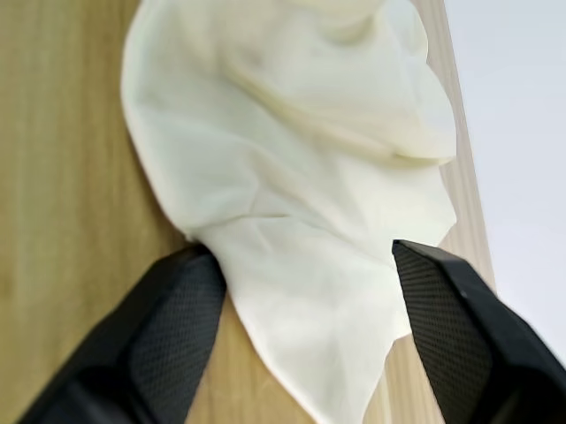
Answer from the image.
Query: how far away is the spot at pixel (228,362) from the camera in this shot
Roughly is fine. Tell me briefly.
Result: The camera is separated from the spot at pixel (228,362) by 92 mm.
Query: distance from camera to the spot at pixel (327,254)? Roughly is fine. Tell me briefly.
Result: From where the picture was taken, the spot at pixel (327,254) is about 121 mm away.
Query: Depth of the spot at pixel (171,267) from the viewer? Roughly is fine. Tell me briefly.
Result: The estimated depth of the spot at pixel (171,267) from the camera is 66 mm.
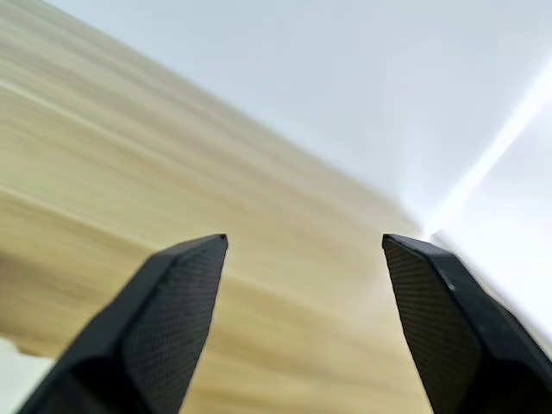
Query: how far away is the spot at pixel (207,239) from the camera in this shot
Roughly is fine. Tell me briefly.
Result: The camera is separated from the spot at pixel (207,239) by 87 mm.
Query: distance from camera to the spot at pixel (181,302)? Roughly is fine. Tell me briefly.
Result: From where the picture was taken, the spot at pixel (181,302) is about 68 mm away.
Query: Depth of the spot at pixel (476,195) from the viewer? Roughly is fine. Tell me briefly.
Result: The estimated depth of the spot at pixel (476,195) from the camera is 674 mm.
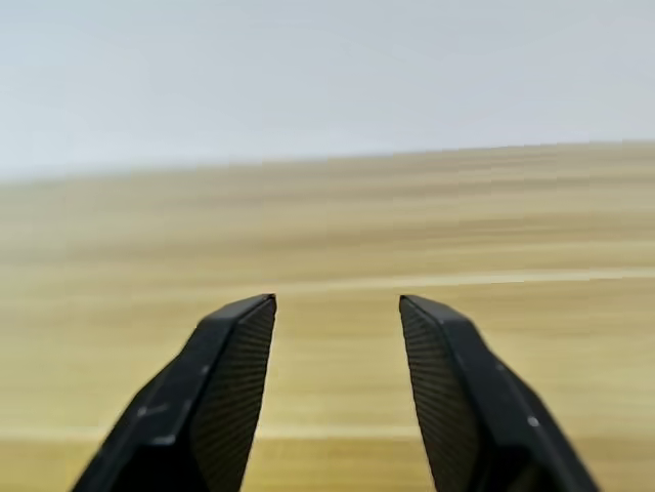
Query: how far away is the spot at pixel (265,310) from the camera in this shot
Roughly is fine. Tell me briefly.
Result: The camera is separated from the spot at pixel (265,310) by 87 mm.
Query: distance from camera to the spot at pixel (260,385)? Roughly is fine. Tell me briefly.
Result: From where the picture was taken, the spot at pixel (260,385) is about 85 mm away.
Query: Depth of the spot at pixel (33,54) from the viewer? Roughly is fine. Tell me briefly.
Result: The estimated depth of the spot at pixel (33,54) from the camera is 429 mm.
